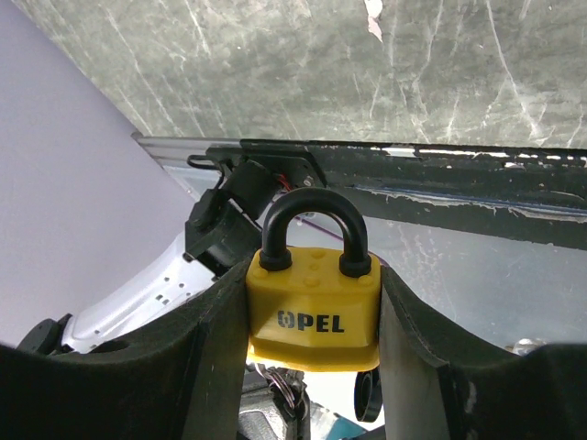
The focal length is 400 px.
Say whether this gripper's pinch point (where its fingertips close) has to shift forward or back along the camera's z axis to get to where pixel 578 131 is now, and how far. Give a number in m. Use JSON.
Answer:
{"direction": "forward", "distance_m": 0.105}

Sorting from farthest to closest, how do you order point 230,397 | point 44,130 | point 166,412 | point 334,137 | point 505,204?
point 44,130 > point 334,137 > point 505,204 > point 230,397 > point 166,412

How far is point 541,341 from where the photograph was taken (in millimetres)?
533

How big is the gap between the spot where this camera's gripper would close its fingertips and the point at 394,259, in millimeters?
440

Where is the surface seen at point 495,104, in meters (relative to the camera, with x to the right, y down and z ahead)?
(0.147, -0.084, 0.275)

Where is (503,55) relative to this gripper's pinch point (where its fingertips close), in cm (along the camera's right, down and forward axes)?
(12.7, -12.4, 9.3)

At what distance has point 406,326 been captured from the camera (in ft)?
0.270

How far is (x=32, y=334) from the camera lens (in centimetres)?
52.3

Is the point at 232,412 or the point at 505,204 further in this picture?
the point at 505,204

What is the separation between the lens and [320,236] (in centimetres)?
62.5

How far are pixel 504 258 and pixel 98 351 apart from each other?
43.9 cm

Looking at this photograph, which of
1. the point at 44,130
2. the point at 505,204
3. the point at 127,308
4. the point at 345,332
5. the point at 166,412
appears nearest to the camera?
the point at 166,412

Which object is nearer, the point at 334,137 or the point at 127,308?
the point at 334,137

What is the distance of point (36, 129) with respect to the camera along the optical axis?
609 millimetres

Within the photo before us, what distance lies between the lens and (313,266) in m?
0.131

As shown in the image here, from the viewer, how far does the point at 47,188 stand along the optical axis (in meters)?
0.632

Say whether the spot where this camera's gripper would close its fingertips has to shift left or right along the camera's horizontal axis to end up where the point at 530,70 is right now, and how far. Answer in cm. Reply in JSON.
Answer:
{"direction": "right", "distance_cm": 14.3}

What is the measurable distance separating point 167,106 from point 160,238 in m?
0.298

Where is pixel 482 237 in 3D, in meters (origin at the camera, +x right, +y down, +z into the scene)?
(0.202, 0.019, 0.407)

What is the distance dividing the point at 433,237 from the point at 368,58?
240mm

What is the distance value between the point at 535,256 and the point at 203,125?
43.5cm

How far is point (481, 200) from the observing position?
1.187ft

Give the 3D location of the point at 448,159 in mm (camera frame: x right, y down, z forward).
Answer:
(140, -54, 347)

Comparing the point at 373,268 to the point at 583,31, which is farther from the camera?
the point at 583,31

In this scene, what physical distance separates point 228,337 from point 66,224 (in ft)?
2.149

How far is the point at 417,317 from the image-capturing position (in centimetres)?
8.8

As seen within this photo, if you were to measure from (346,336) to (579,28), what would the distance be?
218 millimetres
